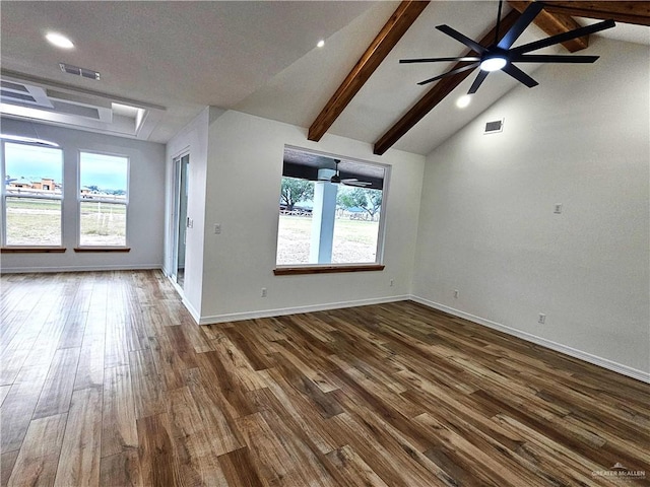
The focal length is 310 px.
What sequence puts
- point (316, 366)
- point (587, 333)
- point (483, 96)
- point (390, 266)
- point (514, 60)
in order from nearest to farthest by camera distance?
point (514, 60) → point (316, 366) → point (587, 333) → point (483, 96) → point (390, 266)

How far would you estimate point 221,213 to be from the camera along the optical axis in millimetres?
3730

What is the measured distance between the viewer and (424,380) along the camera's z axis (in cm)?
286

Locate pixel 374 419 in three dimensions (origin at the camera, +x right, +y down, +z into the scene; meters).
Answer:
(0.36, 1.29, 2.25)

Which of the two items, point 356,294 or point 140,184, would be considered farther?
point 140,184

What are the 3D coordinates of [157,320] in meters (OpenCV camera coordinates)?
(-2.05, 0.94, 3.77)

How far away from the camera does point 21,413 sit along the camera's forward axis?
2.01 metres

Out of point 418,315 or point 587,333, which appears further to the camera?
point 418,315

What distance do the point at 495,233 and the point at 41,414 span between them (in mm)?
5151

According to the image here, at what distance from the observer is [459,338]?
3.98 meters

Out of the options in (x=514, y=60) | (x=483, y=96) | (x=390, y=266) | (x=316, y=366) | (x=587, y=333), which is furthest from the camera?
(x=390, y=266)

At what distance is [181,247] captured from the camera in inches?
217

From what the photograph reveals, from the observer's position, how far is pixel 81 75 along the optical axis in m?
2.91

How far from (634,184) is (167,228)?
7111mm

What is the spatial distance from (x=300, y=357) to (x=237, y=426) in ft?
3.62

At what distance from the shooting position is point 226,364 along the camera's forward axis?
9.34ft

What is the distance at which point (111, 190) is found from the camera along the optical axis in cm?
604

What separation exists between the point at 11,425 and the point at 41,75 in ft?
10.2

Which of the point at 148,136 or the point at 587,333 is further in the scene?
the point at 148,136

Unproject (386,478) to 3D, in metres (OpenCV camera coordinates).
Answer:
(0.35, 1.34, 1.75)

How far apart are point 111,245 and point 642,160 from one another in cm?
823

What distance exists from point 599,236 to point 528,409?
228 centimetres

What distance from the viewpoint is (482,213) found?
4.63 meters
